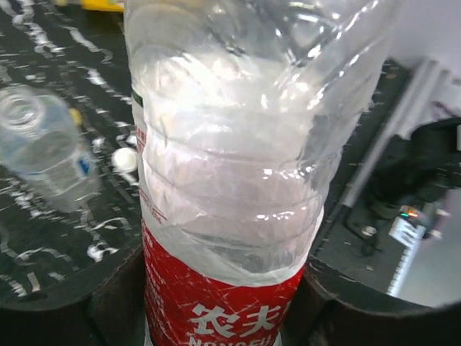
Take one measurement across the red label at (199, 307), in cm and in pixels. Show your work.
Physical size ~ 4.3 cm
Edges: (146, 292), (277, 330)
Size in pixels = sqrt((277 - 146)**2 + (330 - 292)**2) = 136 px
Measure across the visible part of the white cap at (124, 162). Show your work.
Physical size ~ 3.2 cm
Edges: (124, 148), (124, 172)
Size in pixels = 172 - 148 = 24 px
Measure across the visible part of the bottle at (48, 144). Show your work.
Physical size ~ 6.4 cm
Edges: (5, 166), (78, 129)
Size in pixels = sqrt((78 - 5)**2 + (166 - 129)**2) = 82 px
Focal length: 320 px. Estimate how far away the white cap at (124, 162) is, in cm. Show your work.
Distance = focal length * physical size / size in pixels = 320 * 3.2 / 24 = 42.7 cm
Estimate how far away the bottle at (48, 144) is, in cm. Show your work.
Distance = focal length * physical size / size in pixels = 320 * 6.4 / 82 = 25.0 cm
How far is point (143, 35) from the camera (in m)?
0.073
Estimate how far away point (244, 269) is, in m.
0.079
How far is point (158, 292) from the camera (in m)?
0.094
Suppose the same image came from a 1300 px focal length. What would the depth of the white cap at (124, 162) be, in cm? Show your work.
Distance = focal length * physical size / size in pixels = 1300 * 3.2 / 24 = 173.3 cm
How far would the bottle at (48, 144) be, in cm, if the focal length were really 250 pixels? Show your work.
Distance = focal length * physical size / size in pixels = 250 * 6.4 / 82 = 19.5 cm
